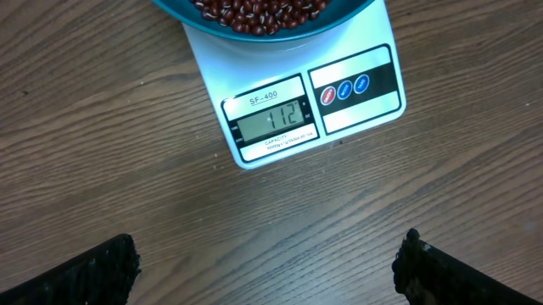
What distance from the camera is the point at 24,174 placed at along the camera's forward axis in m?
0.243

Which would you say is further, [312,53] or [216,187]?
[216,187]

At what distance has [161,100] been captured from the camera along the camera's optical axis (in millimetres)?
238

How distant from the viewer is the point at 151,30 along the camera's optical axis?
22.9 centimetres

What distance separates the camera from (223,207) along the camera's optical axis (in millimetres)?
255

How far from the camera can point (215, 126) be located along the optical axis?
243mm

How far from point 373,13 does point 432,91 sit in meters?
0.090

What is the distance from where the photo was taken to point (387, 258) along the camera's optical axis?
0.884 ft

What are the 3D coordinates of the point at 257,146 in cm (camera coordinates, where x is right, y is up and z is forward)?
(-1.3, 0.6, 23.1)

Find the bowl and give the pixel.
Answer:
(254,34)

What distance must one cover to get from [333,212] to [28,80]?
291 mm

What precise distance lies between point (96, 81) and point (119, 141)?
5.4 cm

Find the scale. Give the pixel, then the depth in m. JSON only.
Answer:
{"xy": [356, 110], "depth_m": 0.229}

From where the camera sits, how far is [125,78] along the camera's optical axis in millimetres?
234

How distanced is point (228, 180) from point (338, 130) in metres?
0.107

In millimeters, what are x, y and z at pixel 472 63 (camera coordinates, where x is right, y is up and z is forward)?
(178, 81, 243)

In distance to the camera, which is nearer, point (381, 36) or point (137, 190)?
point (381, 36)

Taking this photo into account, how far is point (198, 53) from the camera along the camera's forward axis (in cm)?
21.2

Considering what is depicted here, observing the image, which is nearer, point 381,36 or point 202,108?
point 381,36
